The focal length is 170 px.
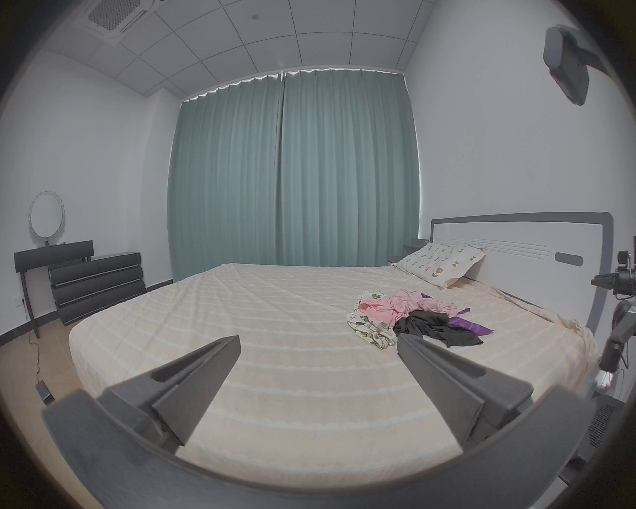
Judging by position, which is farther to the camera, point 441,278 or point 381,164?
point 381,164

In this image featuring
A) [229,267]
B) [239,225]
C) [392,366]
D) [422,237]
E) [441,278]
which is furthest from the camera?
[239,225]

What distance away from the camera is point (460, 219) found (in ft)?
3.46

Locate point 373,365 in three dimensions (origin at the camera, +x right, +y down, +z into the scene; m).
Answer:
(0.140, 0.277, 0.374)

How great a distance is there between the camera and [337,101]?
5.366ft

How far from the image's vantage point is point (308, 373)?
35.1 centimetres

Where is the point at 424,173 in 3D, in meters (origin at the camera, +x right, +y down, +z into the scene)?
(1.157, -0.867, 1.563)

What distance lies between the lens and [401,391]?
279mm

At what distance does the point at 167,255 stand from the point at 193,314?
220.9 centimetres

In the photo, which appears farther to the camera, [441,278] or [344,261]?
[344,261]

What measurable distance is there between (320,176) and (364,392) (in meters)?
1.87

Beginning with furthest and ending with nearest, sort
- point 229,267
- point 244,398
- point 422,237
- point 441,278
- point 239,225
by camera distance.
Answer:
point 239,225 → point 422,237 → point 229,267 → point 441,278 → point 244,398

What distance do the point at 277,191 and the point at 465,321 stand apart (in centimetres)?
192.5

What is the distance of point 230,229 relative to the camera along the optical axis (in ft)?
6.35

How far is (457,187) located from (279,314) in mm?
1533

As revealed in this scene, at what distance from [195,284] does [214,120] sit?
225.6 centimetres

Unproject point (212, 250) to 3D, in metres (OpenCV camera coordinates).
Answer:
(-1.332, -0.054, 1.986)

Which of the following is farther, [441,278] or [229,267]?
[229,267]

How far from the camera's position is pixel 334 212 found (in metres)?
1.82

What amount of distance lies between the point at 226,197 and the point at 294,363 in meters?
2.07

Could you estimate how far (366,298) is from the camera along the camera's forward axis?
2.090ft

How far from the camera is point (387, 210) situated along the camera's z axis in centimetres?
179.7

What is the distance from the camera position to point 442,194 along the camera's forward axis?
4.233 ft
